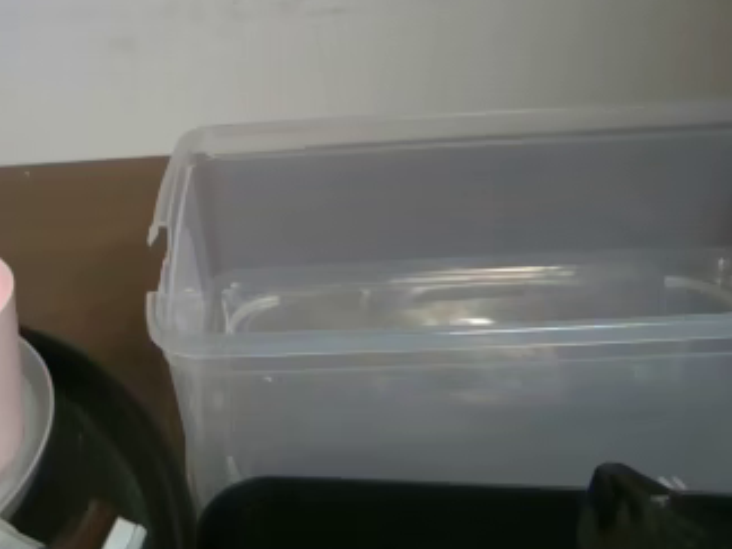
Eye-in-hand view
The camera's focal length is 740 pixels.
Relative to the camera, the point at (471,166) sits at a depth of 41 cm.
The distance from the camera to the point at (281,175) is 39 cm.
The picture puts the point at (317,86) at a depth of 60 cm.
